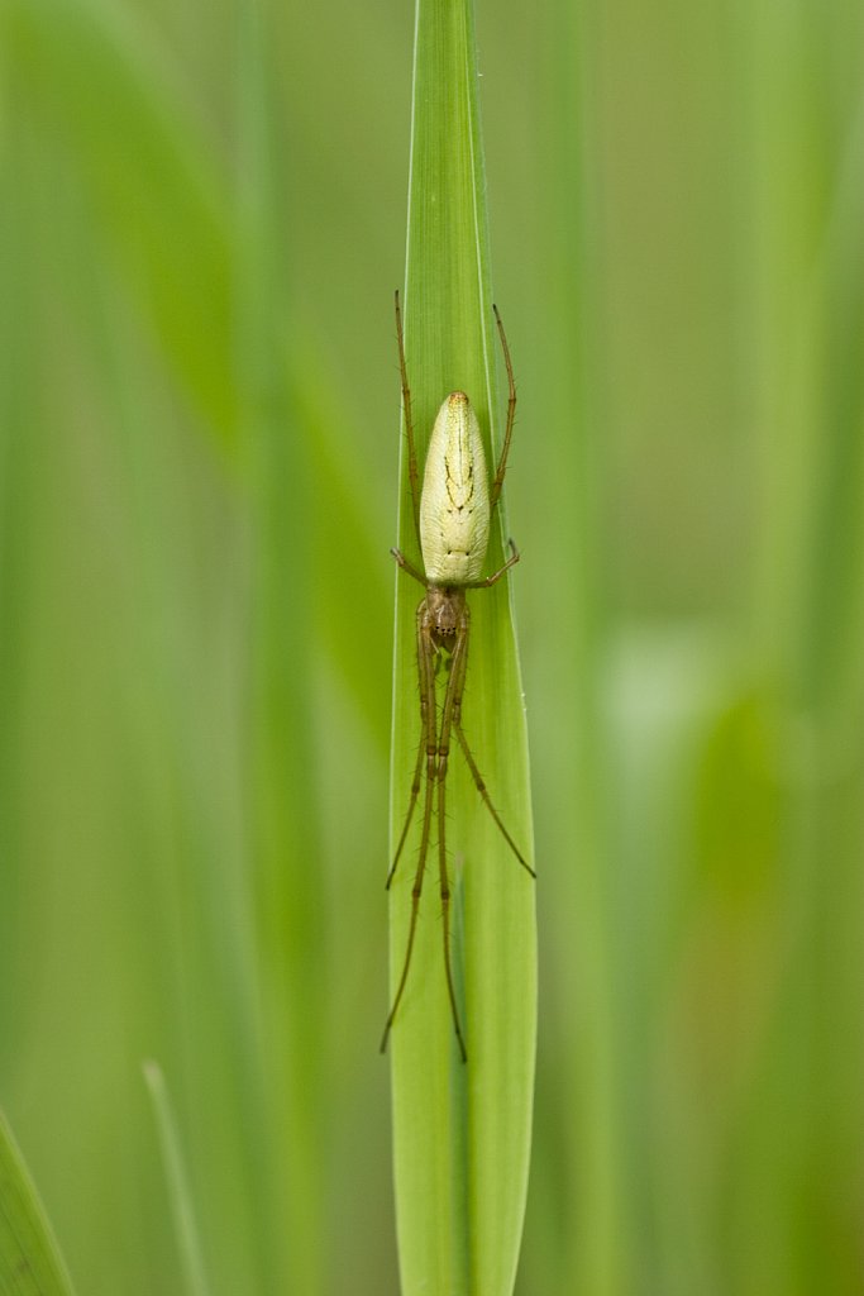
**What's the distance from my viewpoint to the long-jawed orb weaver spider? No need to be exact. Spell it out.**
three inches

